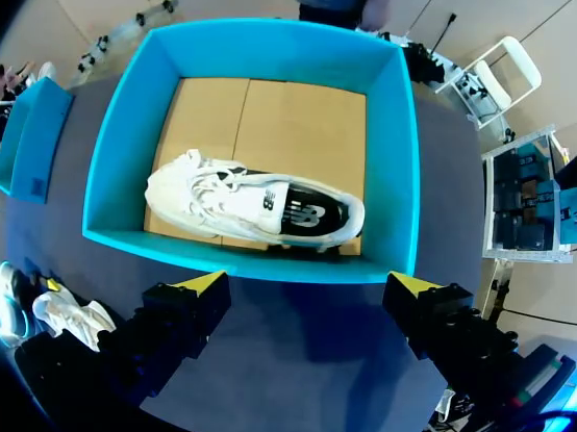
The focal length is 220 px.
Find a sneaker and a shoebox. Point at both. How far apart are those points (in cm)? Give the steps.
Sneaker: at (208, 197), depth ≈ 22.6 cm
Shoebox: at (308, 100), depth ≈ 34.9 cm
Gap across the image ≈ 19.8 cm
Depth gap = 34.9 - 22.6 = 12.3 cm
Straight-line distance = sqrt(gap across the image^2 + depth gap^2) = sqrt(19.8^2 + 12.3^2) = 23.3 cm
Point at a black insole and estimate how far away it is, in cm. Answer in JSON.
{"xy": [312, 214], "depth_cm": 27.4}
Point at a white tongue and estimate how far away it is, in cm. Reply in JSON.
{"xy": [255, 204], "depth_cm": 21.7}
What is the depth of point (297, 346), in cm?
29.4
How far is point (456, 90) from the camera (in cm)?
129.5
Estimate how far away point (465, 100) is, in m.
1.305
